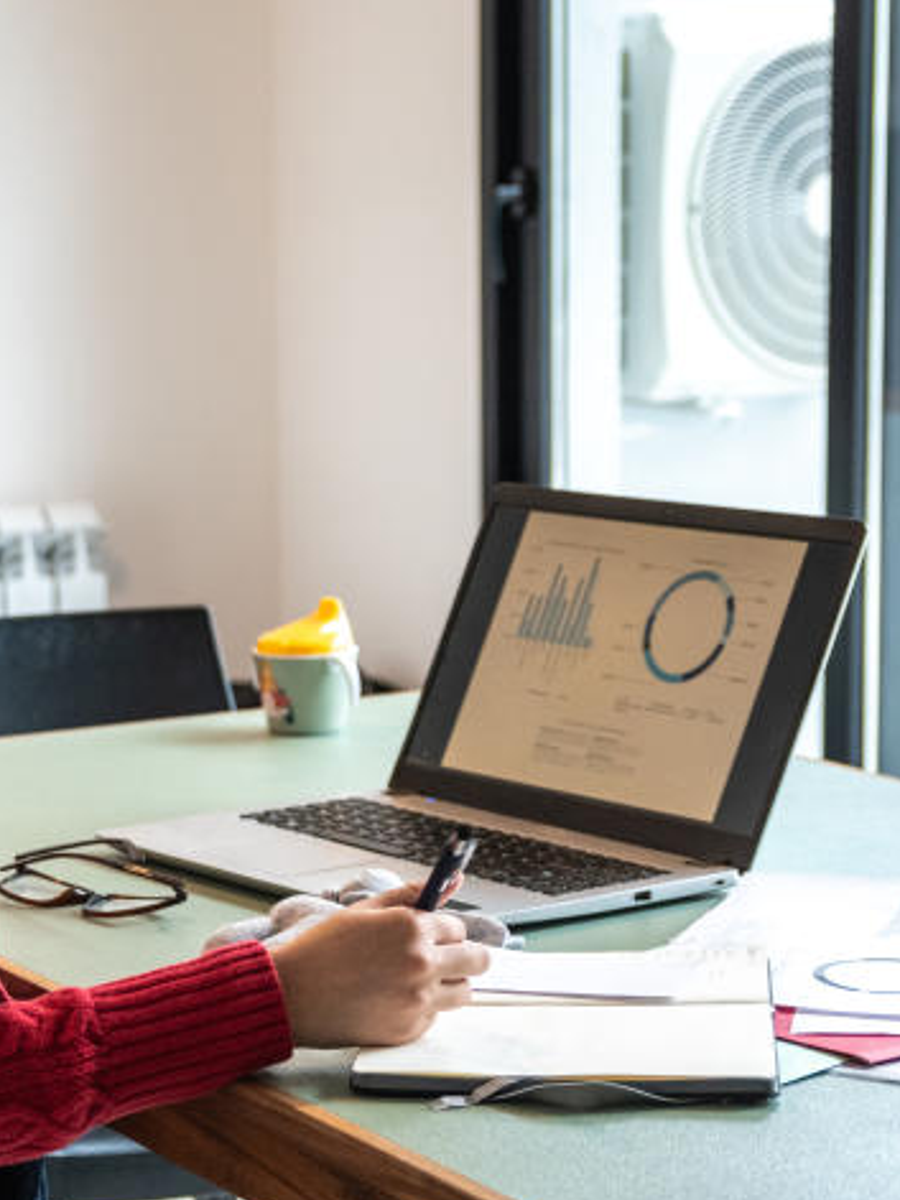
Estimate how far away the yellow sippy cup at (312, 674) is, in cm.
209.6
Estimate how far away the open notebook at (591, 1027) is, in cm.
122.9
